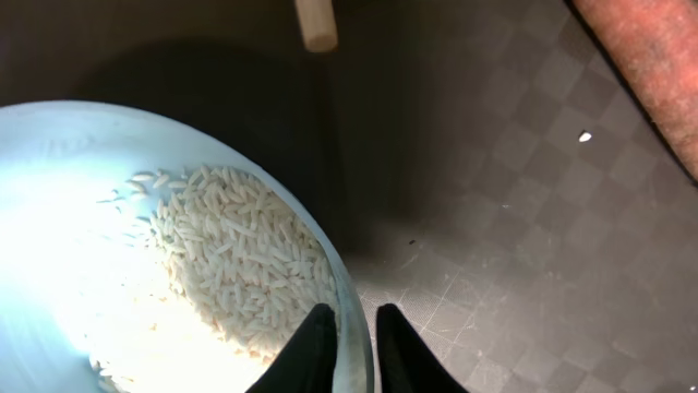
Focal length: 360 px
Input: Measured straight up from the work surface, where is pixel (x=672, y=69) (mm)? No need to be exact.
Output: 18 mm
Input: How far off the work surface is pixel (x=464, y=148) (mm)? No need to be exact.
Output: 0 mm
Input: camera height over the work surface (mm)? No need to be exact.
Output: 114 mm
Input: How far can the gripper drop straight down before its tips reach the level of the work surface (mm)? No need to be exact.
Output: 27 mm
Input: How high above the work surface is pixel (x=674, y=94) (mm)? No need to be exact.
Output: 17 mm
